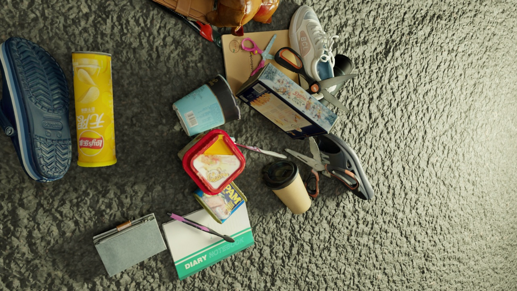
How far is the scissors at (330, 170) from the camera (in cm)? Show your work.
Edges: (324, 134), (354, 193)
Actual size across the line of sight ≈ 17.0 cm
Apparent size = √((354 − 324)² + (193 − 134)²) = 66 px
Focal length ≈ 370 px
Distance from the camera = focal length × actual size / apparent size = 370 × 17.0 / 66 = 95.3 cm
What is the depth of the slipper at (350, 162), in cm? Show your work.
Edges: (323, 134), (366, 199)
Actual size across the line of sight ≈ 21.5 cm
Apparent size = √((366 − 323)² + (199 − 134)²) = 78 px
Distance from the camera = focal length × actual size / apparent size = 370 × 21.5 / 78 = 102.0 cm
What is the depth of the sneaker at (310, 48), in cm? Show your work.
Edges: (289, 27), (334, 76)
Actual size across the line of sight ≈ 15.8 cm
Apparent size = √((334 − 289)² + (76 − 27)²) = 67 px
Distance from the camera = focal length × actual size / apparent size = 370 × 15.8 / 67 = 87.3 cm
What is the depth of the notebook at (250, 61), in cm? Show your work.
Edges: (223, 58), (290, 46)
Actual size across the line of sight ≈ 16.5 cm
Apparent size = √((290 − 223)² + (58 − 46)²) = 68 px
Distance from the camera = focal length × actual size / apparent size = 370 × 16.5 / 68 = 89.8 cm
